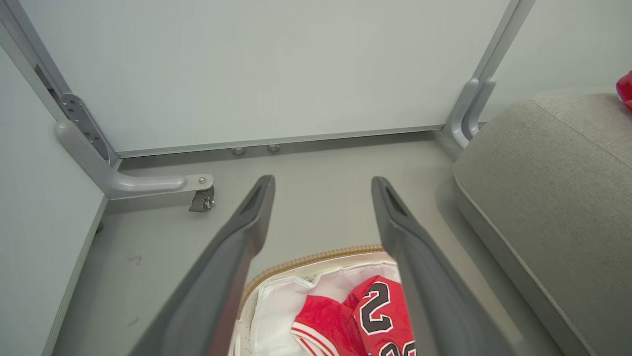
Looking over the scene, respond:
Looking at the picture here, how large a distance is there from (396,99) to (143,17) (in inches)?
22.91

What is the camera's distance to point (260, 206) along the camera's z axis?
0.09 meters

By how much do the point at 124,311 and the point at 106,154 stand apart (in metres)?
0.34

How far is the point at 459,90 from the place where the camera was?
68.9 centimetres

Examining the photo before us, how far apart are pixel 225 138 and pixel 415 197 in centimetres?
52.5

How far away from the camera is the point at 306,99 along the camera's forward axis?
1.931 feet

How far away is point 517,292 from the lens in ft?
1.61

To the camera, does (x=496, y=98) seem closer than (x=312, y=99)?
No

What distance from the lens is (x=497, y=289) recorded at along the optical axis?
494 millimetres

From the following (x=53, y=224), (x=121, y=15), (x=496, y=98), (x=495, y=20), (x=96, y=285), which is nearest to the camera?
(x=53, y=224)

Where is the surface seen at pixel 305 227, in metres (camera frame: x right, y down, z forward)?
(-0.024, 0.134, 0.560)

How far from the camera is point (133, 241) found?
0.50 m

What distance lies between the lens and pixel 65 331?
0.38 meters

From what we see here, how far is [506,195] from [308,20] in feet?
1.63

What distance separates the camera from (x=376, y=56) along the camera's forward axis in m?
0.56

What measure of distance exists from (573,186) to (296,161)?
57.6 centimetres

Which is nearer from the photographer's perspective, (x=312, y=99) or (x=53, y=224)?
(x=53, y=224)

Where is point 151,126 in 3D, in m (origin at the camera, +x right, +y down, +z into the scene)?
(-0.373, -0.097, 0.537)

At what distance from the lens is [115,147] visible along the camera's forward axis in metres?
0.55

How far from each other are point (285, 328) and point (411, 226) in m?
0.37

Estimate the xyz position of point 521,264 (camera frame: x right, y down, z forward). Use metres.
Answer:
(0.368, 0.170, 0.416)

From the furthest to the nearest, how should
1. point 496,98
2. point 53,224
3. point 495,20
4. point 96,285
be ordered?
point 496,98, point 495,20, point 96,285, point 53,224

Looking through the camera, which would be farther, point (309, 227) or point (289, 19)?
point (309, 227)
